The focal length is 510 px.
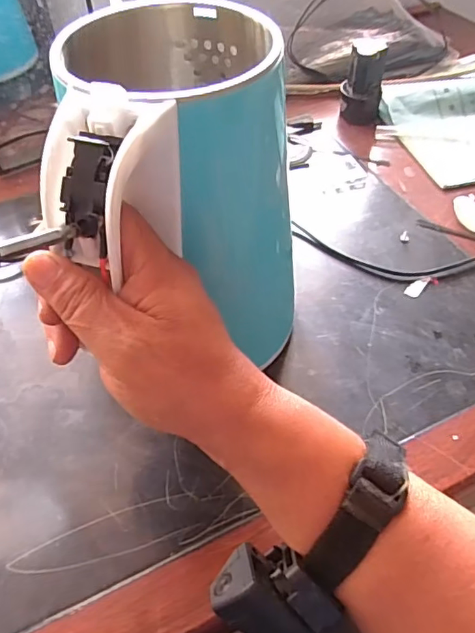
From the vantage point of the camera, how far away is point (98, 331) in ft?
0.731

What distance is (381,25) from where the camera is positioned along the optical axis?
0.677m

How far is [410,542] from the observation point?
0.770 ft

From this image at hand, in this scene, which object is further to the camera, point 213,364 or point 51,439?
point 51,439

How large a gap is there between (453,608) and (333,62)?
63.2cm

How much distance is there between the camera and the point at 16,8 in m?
0.461

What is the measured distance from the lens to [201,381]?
0.752 feet

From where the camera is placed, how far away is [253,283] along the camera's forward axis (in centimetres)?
35.7

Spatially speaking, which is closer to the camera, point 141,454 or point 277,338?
point 141,454

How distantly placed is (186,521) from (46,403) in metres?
0.137

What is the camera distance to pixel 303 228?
49.6 cm

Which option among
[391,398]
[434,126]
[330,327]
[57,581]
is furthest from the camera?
[434,126]

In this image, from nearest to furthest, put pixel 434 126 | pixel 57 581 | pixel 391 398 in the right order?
pixel 57 581 < pixel 391 398 < pixel 434 126

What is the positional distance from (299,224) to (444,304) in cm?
15.5

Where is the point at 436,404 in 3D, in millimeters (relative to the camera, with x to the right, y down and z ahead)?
(146, 65, 375)

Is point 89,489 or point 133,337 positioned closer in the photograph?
point 133,337

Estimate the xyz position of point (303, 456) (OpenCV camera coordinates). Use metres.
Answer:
(0.030, 0.064, 0.236)

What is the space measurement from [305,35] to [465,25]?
305 mm

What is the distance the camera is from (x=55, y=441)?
1.185 ft

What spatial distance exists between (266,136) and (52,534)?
10.91 inches

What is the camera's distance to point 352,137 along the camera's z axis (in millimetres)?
605

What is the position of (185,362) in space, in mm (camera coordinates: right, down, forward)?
(-23, 20, 226)

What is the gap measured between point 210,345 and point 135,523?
161 mm
